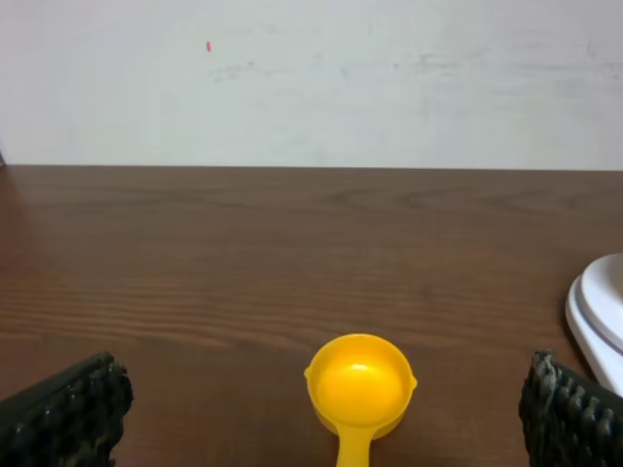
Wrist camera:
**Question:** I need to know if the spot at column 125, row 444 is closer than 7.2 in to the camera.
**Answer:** no

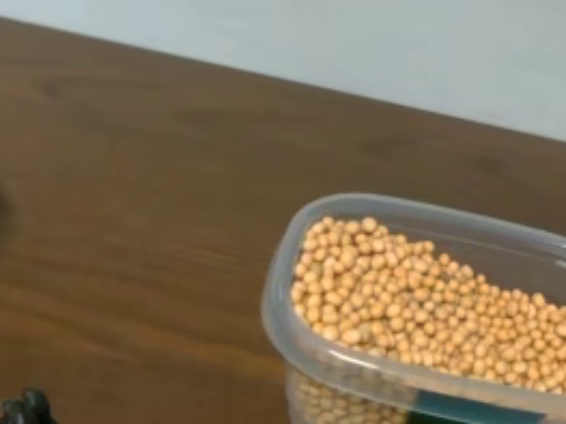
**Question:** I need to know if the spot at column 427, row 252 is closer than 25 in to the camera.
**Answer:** yes

